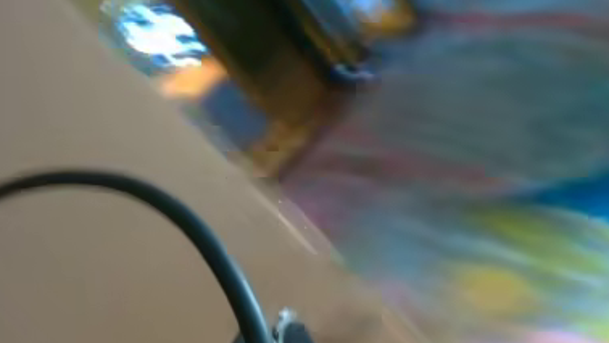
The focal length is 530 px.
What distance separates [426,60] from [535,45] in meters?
0.452

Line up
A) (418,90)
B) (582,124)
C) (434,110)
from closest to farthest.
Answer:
(582,124), (434,110), (418,90)

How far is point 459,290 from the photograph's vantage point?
142.5cm

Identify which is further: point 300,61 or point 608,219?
point 300,61

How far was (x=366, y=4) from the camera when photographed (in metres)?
2.238

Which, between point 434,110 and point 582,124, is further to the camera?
point 434,110

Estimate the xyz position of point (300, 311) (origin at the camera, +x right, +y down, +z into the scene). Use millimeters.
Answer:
(-5, 144, 542)

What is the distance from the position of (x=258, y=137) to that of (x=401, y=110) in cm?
60.2

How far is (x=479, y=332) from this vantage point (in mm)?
1316

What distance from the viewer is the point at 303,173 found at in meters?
2.177

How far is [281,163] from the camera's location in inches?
88.49

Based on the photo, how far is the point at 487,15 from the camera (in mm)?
2111

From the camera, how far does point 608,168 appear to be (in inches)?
56.46

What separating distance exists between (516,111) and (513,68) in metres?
0.233

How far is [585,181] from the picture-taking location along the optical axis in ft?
4.746

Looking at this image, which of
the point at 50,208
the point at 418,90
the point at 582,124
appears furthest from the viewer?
the point at 418,90

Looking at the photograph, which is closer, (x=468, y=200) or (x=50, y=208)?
(x=50, y=208)

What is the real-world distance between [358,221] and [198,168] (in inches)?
53.73

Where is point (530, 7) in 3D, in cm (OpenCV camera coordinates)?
(82.8, -60.3, 193.5)

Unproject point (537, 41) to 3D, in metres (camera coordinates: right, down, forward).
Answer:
(0.855, -0.482, 1.948)

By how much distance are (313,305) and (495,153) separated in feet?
4.257

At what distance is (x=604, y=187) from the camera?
140.8cm

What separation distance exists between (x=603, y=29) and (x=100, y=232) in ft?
6.091
